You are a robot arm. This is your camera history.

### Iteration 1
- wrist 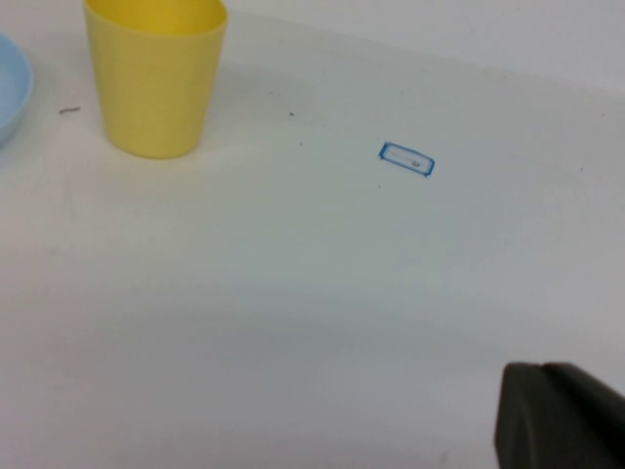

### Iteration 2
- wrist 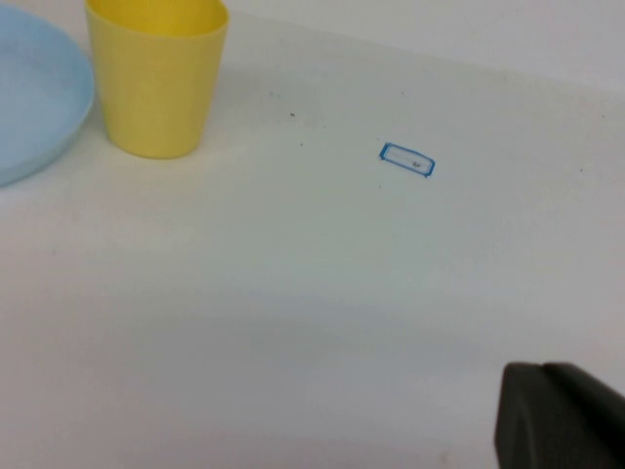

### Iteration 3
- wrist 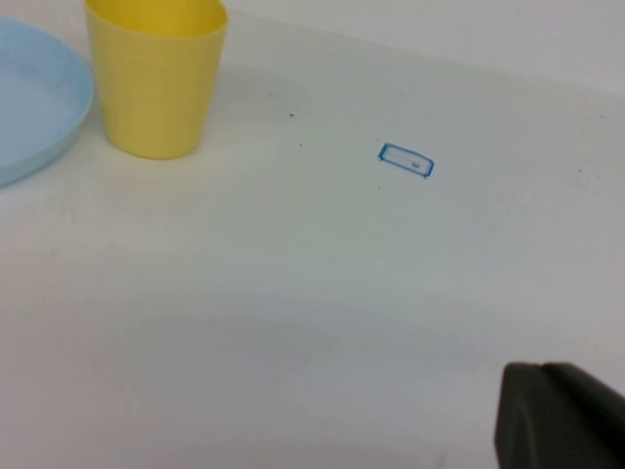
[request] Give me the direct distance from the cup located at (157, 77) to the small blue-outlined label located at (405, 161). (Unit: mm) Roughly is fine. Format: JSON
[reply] {"result_mm": 170}
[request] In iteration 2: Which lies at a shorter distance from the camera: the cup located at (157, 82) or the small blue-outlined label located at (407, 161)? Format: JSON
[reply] {"result": "cup"}
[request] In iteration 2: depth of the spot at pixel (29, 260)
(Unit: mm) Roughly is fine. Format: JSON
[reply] {"result_mm": 267}
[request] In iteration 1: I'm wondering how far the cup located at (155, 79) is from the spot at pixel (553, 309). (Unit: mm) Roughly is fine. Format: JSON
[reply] {"result_mm": 241}
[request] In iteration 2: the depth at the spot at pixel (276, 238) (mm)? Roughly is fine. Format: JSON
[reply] {"result_mm": 312}
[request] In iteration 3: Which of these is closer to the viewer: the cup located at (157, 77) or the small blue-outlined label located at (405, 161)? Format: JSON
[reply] {"result": "cup"}
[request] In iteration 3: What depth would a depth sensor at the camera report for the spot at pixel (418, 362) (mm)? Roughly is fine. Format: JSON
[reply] {"result_mm": 278}
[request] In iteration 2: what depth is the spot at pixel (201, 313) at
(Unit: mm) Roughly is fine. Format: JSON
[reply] {"result_mm": 268}
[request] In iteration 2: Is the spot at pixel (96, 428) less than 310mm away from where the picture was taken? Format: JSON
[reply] {"result": true}
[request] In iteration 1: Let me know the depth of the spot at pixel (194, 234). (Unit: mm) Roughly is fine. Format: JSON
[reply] {"result_mm": 300}
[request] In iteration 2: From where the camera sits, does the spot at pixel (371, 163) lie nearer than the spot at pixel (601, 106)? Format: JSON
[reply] {"result": true}
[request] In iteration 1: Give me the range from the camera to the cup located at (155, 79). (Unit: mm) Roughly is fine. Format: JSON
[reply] {"result_mm": 296}
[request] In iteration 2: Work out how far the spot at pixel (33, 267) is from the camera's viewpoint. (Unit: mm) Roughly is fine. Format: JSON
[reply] {"result_mm": 265}
